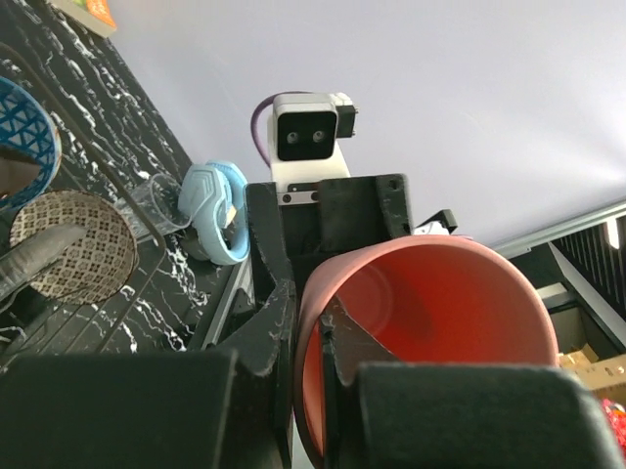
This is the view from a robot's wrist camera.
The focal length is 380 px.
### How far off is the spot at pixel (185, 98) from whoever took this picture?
801 millimeters

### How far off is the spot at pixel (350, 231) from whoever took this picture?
265 millimeters

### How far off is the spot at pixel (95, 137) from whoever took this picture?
575 millimeters

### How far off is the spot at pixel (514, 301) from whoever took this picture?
129 millimeters

